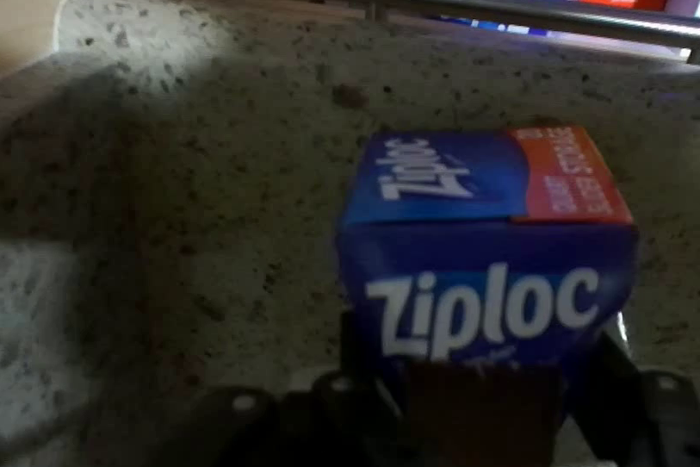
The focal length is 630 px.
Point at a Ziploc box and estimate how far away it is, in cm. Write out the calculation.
Position in the image: (489, 230)
Opposite edges: (337, 247), (636, 244)
Apparent span = sqrt((636 - 337)**2 + (247 - 244)**2) = 299 px
Physical span ~ 6.0 cm
Depth = focal length * physical span / apparent span = 630 * 6.0 / 299 = 12.6 cm
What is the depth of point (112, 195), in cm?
20.9
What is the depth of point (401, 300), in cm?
12.8
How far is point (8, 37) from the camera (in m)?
0.178
